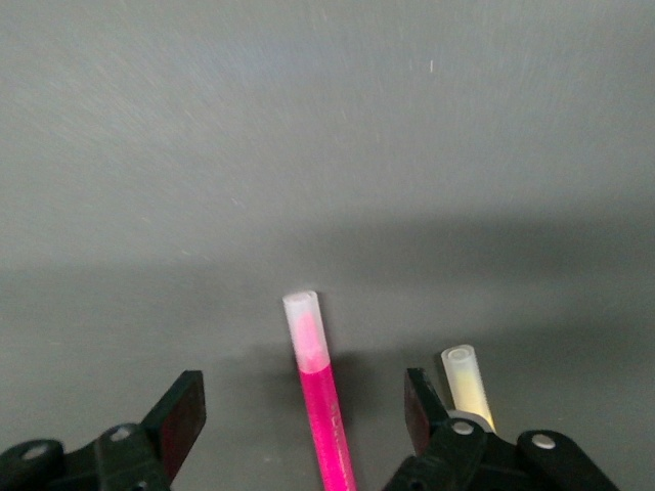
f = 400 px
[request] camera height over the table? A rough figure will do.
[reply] Approx. 18 cm
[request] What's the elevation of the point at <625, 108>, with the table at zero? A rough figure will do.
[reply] Approx. 0 cm
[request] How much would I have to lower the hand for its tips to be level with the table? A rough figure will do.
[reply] Approx. 4 cm
